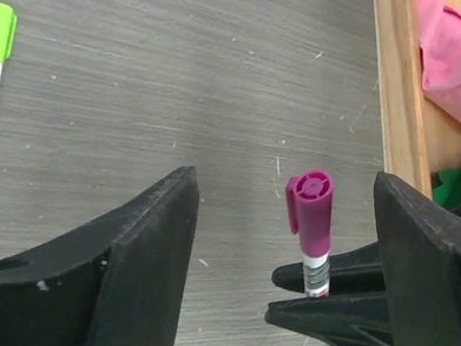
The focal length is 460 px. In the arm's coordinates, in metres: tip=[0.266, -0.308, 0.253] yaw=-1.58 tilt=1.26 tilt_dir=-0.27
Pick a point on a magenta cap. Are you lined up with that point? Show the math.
Magenta cap: at (308, 191)
Where the gripper would land if it went straight down: (284, 182)
Offset right in the image ~ -0.001 m
Offset up in the image ~ -0.005 m
Image right, in the arm's axes = (cos(yaw), sin(yaw)) = (cos(-1.58), sin(-1.58)) = (-0.009, -1.000)
Image up, in the arm's axes = (-sin(yaw), cos(yaw)) = (1.000, -0.009)
Move = offset right * image right + offset up * image up = -0.001 * (-0.009, -1.000) + (-0.005) * (1.000, -0.009) = (-0.005, 0.001) m
Target = tip + move = (0.266, -0.308) + (-0.005, 0.001) = (0.261, -0.307) m
Distance to move = sqrt((-0.005)**2 + 0.001**2) = 0.005 m
Lined up (within 0.02 m)? 0.005 < 0.02, so yes
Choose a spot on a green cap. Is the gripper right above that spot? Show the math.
Green cap: at (4, 18)
Where the gripper would land if it went straight down: (284, 182)
Offset right in the image ~ -0.066 m
Offset up in the image ~ 0.132 m
Image right, in the arm's axes = (cos(yaw), sin(yaw)) = (cos(-1.58), sin(-1.58)) = (-0.009, -1.000)
Image up, in the arm's axes = (-sin(yaw), cos(yaw)) = (1.000, -0.009)
Move = offset right * image right + offset up * image up = -0.066 * (-0.009, -1.000) + 0.132 * (1.000, -0.009) = (0.133, 0.065) m
Target = tip + move = (0.266, -0.308) + (0.133, 0.065) = (0.399, -0.243) m
Distance to move = sqrt(0.133**2 + 0.065**2) = 0.148 m
Lined up (within 0.02 m)? 0.148 >= 0.02, so no
